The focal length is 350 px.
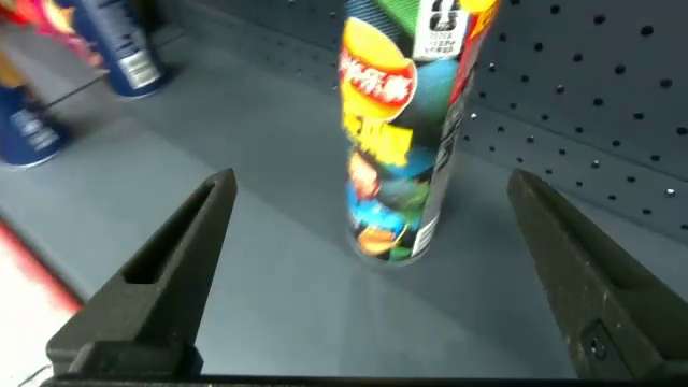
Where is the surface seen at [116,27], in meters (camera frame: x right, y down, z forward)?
(-0.215, -0.156, 0.333)

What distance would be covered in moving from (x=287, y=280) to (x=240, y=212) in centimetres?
7.5

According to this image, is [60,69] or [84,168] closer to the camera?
[84,168]

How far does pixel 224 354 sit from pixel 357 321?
8.6 centimetres

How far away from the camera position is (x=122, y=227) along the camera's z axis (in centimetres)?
28.0

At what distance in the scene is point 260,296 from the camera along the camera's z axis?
9.69 inches

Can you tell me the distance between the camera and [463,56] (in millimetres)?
130

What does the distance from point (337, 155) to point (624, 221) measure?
0.800ft

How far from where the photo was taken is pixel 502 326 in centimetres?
23.7

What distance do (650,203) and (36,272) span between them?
17.98 inches

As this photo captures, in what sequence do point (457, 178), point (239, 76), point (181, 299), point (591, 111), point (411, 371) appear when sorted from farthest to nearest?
point (239, 76)
point (457, 178)
point (591, 111)
point (411, 371)
point (181, 299)

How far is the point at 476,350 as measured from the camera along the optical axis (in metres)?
0.226

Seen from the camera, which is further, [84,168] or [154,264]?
[84,168]

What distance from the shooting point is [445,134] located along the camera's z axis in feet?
0.539

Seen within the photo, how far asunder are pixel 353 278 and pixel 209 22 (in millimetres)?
378

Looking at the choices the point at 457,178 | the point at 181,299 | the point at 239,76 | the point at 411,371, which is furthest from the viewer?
the point at 239,76

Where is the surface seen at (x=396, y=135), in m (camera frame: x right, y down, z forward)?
(0.023, -0.025, 0.159)

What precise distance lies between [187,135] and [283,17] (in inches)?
6.34

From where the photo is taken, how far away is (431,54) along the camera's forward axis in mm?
126

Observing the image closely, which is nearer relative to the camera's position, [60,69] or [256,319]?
[256,319]

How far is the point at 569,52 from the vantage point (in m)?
0.244

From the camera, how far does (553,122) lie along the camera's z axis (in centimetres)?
27.7

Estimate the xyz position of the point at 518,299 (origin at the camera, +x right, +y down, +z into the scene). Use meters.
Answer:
(0.121, 0.074, 0.249)
